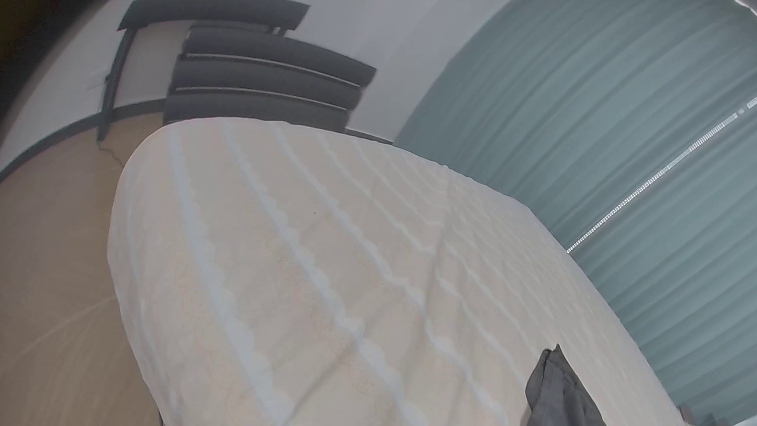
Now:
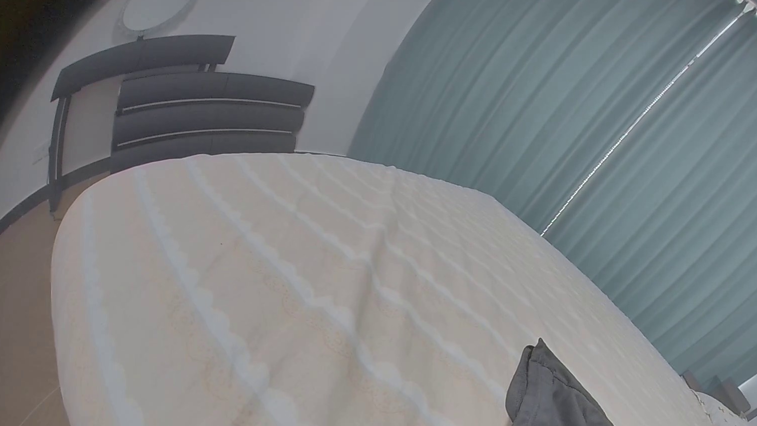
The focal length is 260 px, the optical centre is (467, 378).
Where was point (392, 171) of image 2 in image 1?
[445, 171]
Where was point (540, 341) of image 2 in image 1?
[558, 347]
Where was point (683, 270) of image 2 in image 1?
[696, 307]
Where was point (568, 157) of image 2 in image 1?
[605, 182]
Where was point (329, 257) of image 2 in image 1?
[402, 245]
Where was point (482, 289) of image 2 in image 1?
[515, 294]
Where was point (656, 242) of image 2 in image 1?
[675, 277]
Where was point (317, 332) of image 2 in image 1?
[397, 303]
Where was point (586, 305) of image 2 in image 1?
[599, 324]
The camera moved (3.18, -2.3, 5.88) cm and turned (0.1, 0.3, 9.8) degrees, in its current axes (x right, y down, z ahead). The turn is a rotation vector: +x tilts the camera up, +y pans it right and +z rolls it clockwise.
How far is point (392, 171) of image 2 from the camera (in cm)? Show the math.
Match in image 1: (445, 171)
Lens distortion: too large to triangulate
Depth ≈ 54.0 cm
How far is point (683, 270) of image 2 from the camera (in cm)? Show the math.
Match in image 1: (696, 307)
Lens distortion: too large to triangulate
Depth ≈ 117.3 cm
